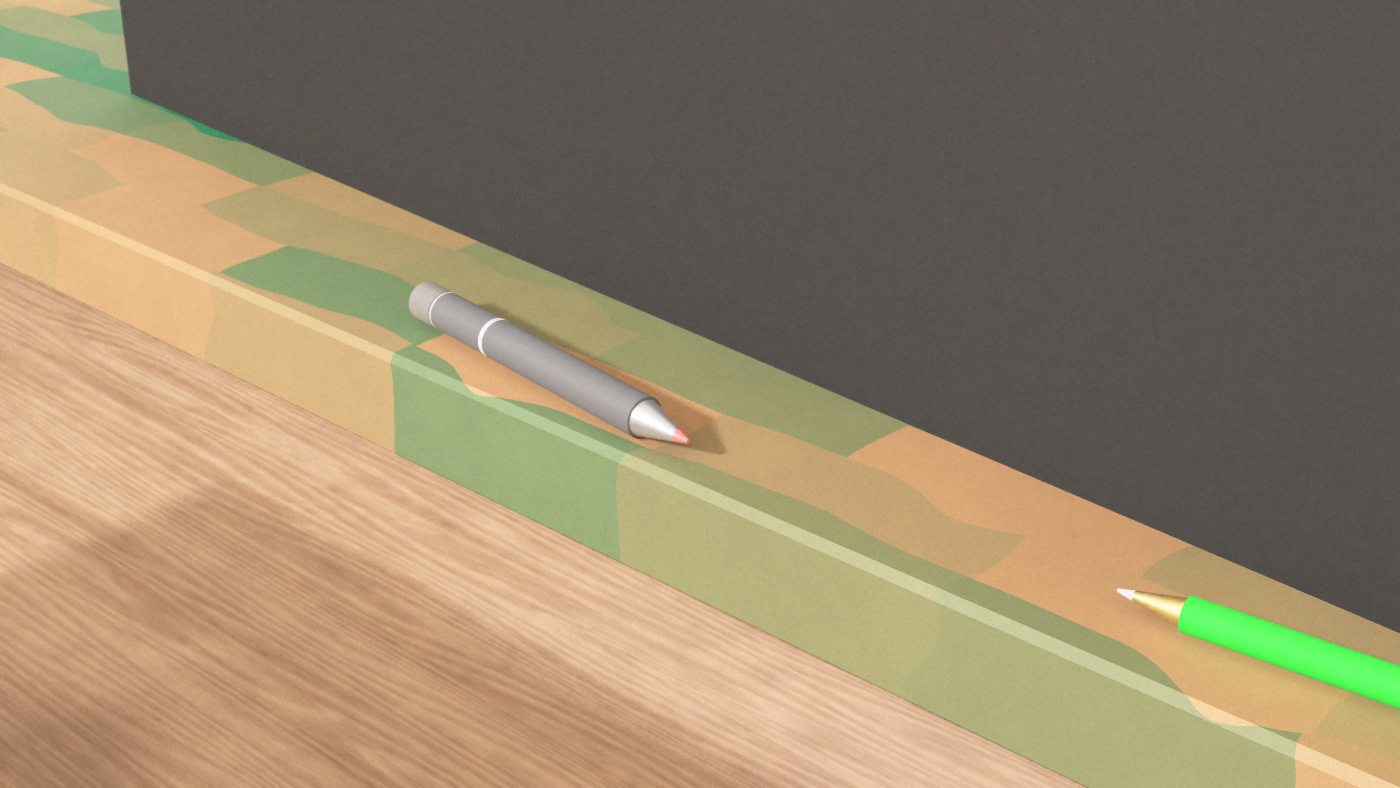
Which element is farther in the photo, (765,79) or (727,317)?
(727,317)

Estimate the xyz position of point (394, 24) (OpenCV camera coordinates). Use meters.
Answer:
(-0.090, -0.109, 0.539)

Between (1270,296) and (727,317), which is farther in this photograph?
(727,317)

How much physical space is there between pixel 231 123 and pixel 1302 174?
1.312ft

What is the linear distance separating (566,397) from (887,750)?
1324mm

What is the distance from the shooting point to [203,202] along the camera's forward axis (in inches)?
22.38

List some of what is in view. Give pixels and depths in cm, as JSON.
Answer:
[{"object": "pen", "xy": [544, 364], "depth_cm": 44.1}]

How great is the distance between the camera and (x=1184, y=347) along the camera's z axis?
1.214 ft

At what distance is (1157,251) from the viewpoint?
1.207 feet

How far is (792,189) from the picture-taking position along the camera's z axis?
0.438 metres

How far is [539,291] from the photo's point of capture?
0.506m

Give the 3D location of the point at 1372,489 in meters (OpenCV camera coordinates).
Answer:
(0.128, 0.018, 0.348)

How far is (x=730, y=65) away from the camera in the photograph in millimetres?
441

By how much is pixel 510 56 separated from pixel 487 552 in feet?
5.094

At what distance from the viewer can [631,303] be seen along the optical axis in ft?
1.628

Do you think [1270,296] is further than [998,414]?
No

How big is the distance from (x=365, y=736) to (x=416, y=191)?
123.9 cm

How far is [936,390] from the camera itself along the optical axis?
16.67 inches
